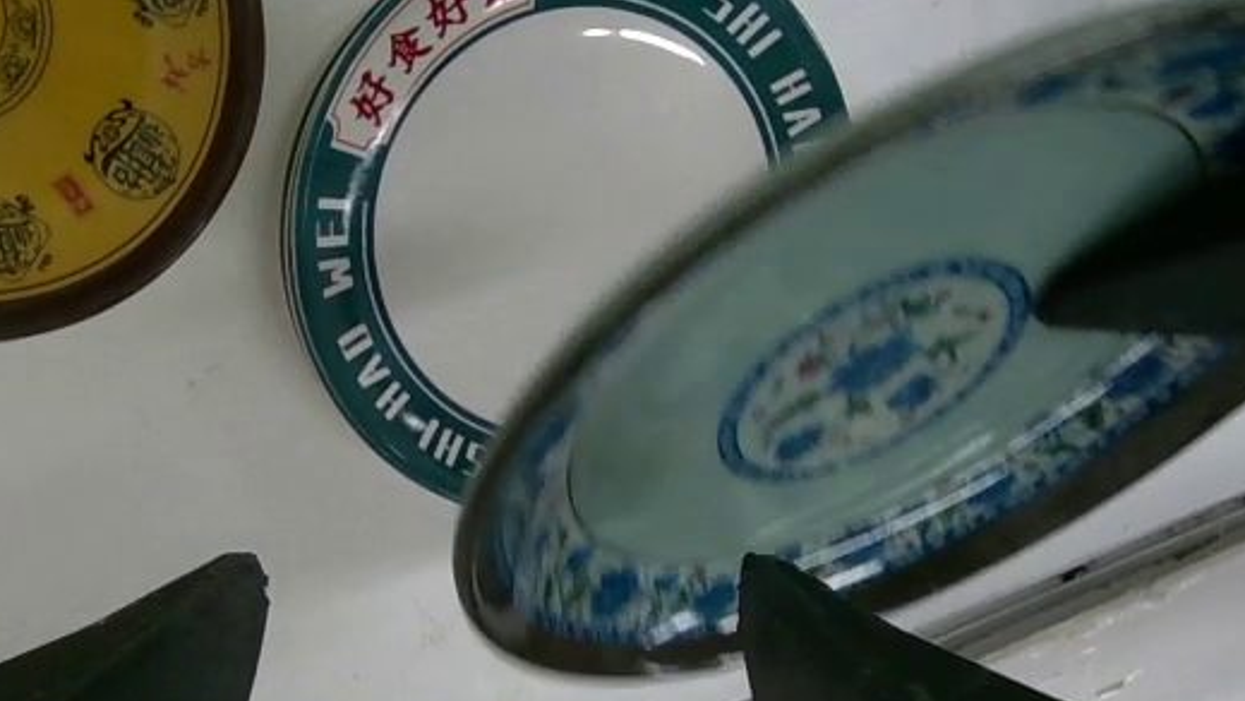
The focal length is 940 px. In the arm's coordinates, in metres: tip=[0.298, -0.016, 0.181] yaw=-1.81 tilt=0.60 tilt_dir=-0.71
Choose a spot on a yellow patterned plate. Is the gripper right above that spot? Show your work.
Yellow patterned plate: at (10, 73)
Spot straight below the gripper: (494, 572)
Gap right in the picture ≈ -0.082 m
Gap up in the picture ≈ 0.080 m
Picture right, in the arm's axes = (cos(yaw), sin(yaw)) = (cos(-1.81), sin(-1.81)) = (-0.237, -0.972)
Picture up, in the arm's axes = (-sin(yaw), cos(yaw)) = (0.972, -0.237)
Move = gap right × picture right + gap up × picture up = -0.082 × (-0.237, -0.972) + 0.080 × (0.972, -0.237) = (0.097, 0.061) m
Target = tip + move = (0.298, -0.016) + (0.097, 0.061) = (0.395, 0.045) m
Distance to move = √(0.097² + 0.061²) = 0.115 m
Lined up (within 0.02 m)? 0.115 ≥ 0.02, so no
